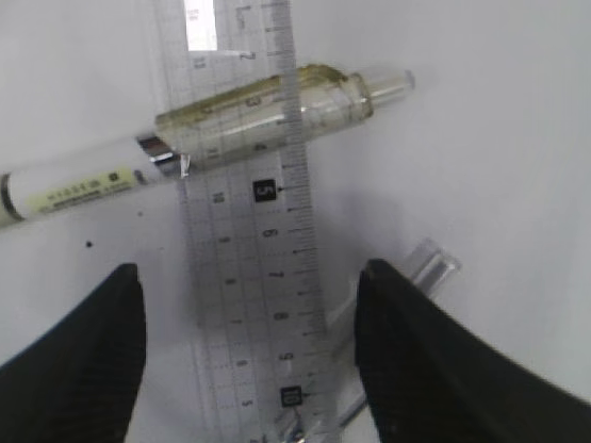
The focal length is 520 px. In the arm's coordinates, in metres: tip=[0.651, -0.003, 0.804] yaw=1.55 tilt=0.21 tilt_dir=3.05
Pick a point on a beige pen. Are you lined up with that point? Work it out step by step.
Beige pen: pixel (177, 160)
Spot straight below the gripper: (246, 262)
Error right in the image ≈ -0.016 m
Error up in the image ≈ 0.027 m
Image right, in the arm's axes = (cos(yaw), sin(yaw)) = (cos(1.55), sin(1.55)) = (0.021, 1.000)
Image up, in the arm's axes = (-sin(yaw), cos(yaw)) = (-1.000, 0.021)
Move = error right × image right + error up × image up = -0.016 × (0.021, 1.000) + 0.027 × (-1.000, 0.021) = (-0.027, -0.015) m
Target = tip + move = (0.651, -0.003) + (-0.027, -0.015) = (0.624, -0.018) m
Distance to move = √((-0.027)² + (-0.015)²) = 0.031 m
Lined up (within 0.02 m)? 0.031 ≥ 0.02, so no
